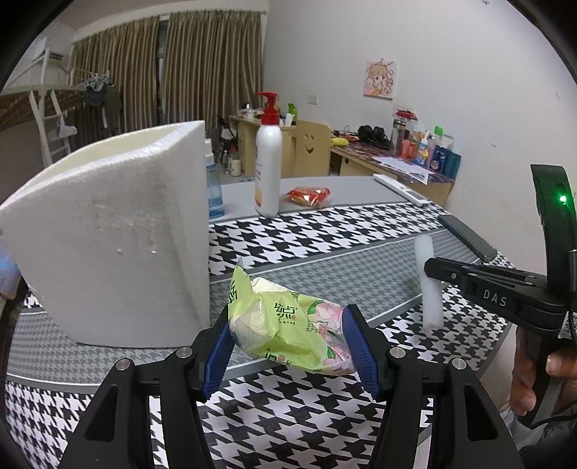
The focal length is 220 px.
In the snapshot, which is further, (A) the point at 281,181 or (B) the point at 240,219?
(A) the point at 281,181

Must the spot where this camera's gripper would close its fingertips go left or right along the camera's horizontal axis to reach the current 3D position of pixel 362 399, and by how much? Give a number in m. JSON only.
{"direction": "right", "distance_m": 0.058}

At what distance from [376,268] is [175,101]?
3.72 m

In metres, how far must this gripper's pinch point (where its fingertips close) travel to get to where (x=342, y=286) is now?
0.13

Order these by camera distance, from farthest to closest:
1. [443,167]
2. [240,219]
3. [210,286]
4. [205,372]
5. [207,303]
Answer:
[443,167], [240,219], [210,286], [207,303], [205,372]

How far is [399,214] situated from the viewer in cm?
42.6

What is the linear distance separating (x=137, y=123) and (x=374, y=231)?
3.75 metres

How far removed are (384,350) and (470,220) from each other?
126.5 cm

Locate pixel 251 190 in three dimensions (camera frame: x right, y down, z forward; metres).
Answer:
(-0.080, -0.125, 0.443)

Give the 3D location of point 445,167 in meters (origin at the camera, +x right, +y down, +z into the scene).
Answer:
(0.831, -0.446, 0.916)

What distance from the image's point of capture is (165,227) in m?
0.10

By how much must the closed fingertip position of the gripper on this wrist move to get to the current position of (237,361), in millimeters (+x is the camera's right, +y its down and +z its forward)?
(-44, 57, 35)

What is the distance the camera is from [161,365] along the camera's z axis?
6.7 cm

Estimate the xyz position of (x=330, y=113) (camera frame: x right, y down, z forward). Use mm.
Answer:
(368, -1261, 1737)

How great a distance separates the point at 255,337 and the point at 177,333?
105mm

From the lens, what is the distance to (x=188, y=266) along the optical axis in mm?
125

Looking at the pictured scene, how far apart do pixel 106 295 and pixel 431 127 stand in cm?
147.5

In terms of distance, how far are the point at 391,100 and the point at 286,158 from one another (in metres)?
0.96

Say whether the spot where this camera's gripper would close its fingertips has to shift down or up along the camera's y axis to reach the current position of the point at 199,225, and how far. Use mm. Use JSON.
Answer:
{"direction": "up", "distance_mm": 57}

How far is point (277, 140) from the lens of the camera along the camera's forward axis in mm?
288

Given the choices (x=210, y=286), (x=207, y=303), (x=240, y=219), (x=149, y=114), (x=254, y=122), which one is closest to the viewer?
(x=207, y=303)

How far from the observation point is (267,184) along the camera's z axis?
32.2 centimetres

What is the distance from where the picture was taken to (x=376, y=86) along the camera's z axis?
1.18m

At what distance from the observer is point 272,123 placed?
0.28m

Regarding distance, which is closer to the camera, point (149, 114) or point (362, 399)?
point (362, 399)

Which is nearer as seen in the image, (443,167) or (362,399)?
(362,399)

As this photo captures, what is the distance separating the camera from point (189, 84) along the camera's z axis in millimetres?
2420
